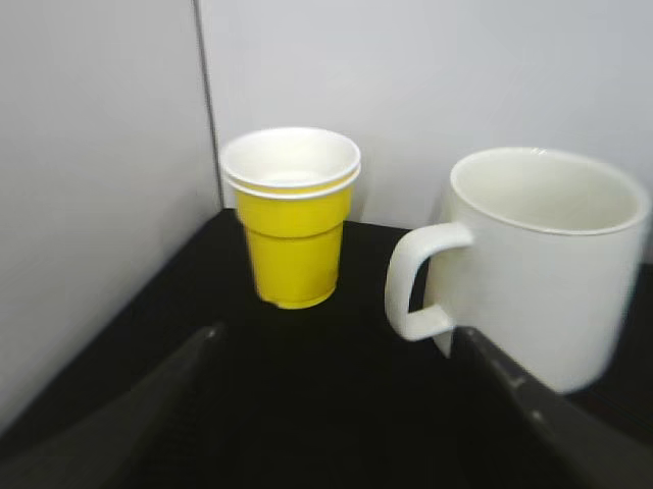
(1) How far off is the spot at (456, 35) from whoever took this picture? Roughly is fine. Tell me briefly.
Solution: In camera coordinates, the spot at (456, 35) has a depth of 18 in.
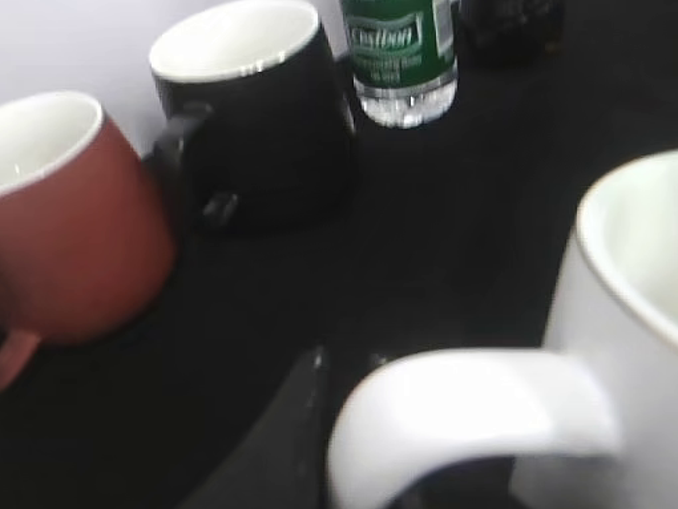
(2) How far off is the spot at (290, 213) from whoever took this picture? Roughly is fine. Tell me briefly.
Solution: In camera coordinates, the spot at (290, 213) has a depth of 10 in.
